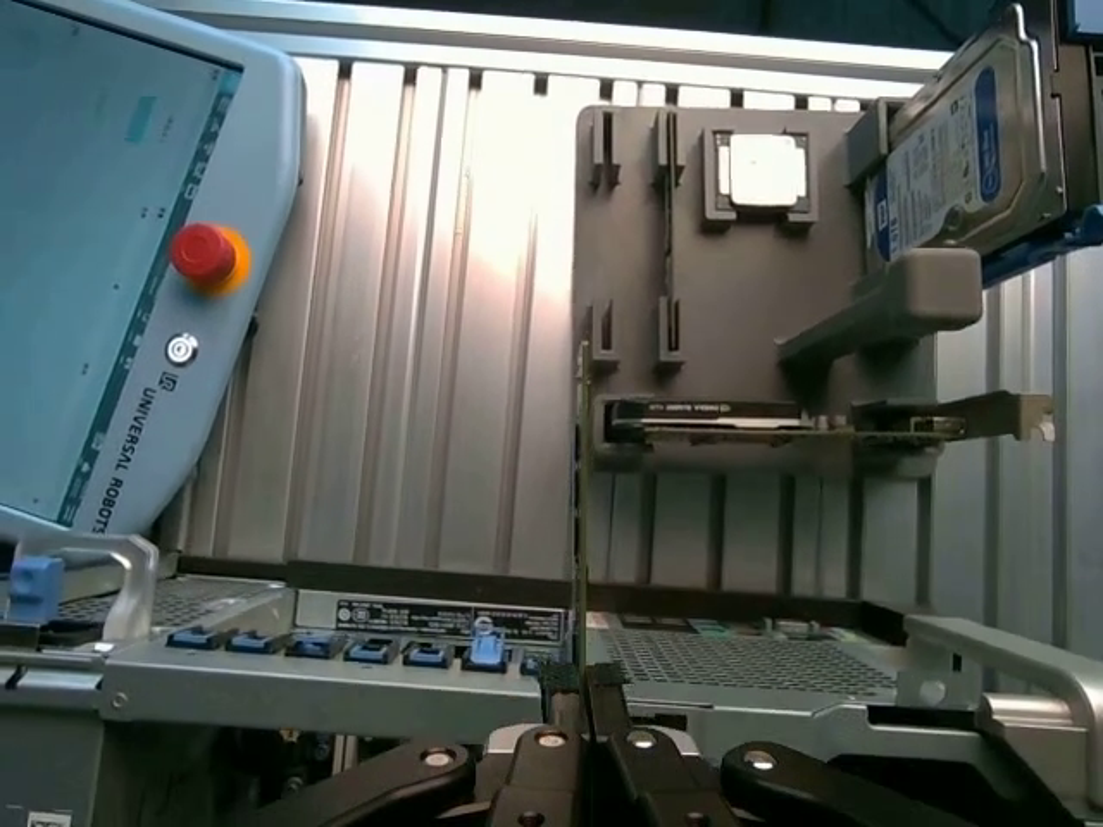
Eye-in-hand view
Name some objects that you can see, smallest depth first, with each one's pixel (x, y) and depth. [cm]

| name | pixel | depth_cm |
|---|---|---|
| metal server chassis | [121, 726] | 22.0 |
| silver hard drive | [974, 161] | 29.2 |

